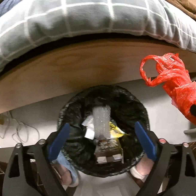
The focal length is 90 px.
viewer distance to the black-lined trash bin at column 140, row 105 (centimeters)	26.3
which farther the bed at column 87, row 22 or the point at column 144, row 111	point at column 144, row 111
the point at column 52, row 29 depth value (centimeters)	7.1
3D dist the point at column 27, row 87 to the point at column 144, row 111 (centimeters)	33.4
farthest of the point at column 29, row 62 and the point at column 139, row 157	point at column 139, row 157
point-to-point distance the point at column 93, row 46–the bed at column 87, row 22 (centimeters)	5.8
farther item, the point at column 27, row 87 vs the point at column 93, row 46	point at column 27, row 87
